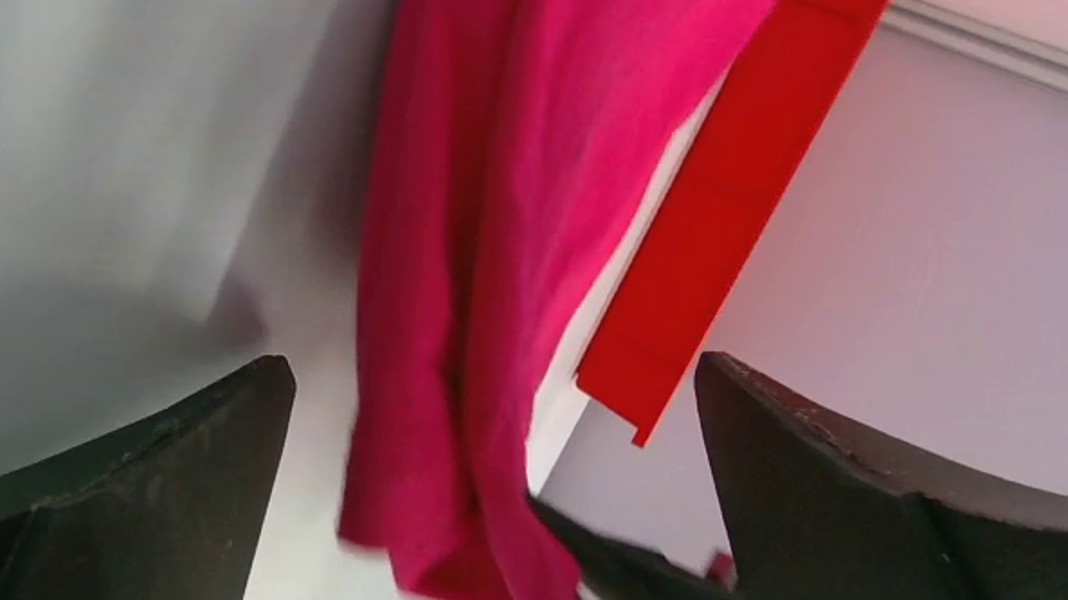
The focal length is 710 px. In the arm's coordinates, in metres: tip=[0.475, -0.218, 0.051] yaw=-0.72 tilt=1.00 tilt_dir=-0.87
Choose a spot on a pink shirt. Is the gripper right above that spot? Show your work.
Pink shirt: at (526, 190)
Going straight down, the gripper lands at: (333, 268)
Offset right in the picture ~ 0.018 m
Offset up in the picture ~ 0.036 m
Picture right, in the arm's axes = (cos(yaw), sin(yaw)) = (cos(-0.72), sin(-0.72)) = (0.752, -0.659)
Picture up, in the arm's axes = (-sin(yaw), cos(yaw)) = (0.659, 0.752)
Move = offset right * picture right + offset up * picture up = 0.018 * (0.752, -0.659) + 0.036 * (0.659, 0.752) = (0.037, 0.015) m
Target = tip + move = (0.475, -0.218) + (0.037, 0.015) = (0.512, -0.203) m
Length of the move = sqrt(0.037**2 + 0.015**2) = 0.040 m
Lined up (within 0.02 m)? 0.040 >= 0.02, so no
